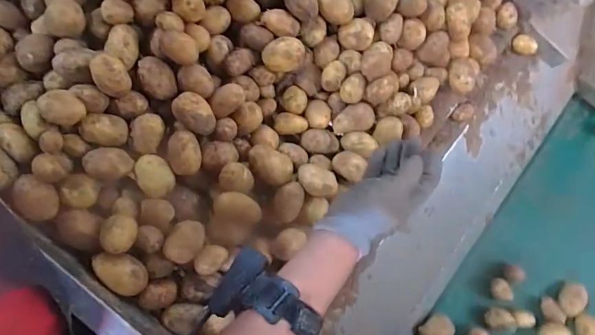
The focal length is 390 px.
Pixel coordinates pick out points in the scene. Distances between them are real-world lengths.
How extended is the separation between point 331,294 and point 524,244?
591 millimetres

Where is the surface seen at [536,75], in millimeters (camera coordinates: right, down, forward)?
(459, -178, 746)

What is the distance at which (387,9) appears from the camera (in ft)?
1.827

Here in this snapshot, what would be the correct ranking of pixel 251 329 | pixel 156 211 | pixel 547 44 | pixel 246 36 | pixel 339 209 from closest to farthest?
pixel 251 329 → pixel 339 209 → pixel 156 211 → pixel 246 36 → pixel 547 44

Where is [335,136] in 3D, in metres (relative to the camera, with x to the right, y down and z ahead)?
(0.057, -0.045, 0.577)

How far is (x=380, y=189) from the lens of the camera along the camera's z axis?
0.378 m

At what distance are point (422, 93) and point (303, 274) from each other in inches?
14.90

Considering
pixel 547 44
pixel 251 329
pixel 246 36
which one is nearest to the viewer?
pixel 251 329

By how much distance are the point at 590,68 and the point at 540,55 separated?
0.197 meters

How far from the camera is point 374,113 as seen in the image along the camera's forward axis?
1.926ft

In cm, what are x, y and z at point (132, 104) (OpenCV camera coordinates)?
(-20.3, -7.8, 47.7)

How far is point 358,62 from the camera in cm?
56.5

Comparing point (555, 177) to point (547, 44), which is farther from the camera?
point (555, 177)

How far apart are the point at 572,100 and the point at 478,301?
47.3 cm

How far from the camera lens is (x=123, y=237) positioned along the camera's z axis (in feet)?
1.411

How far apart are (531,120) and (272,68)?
1.782 feet

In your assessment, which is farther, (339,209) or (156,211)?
(156,211)

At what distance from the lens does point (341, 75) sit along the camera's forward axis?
1.818 feet

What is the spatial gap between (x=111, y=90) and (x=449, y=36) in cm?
49.3

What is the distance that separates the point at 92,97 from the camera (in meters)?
0.455

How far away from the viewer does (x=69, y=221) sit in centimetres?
44.2

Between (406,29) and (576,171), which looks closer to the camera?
(406,29)

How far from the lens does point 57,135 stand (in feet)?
1.461
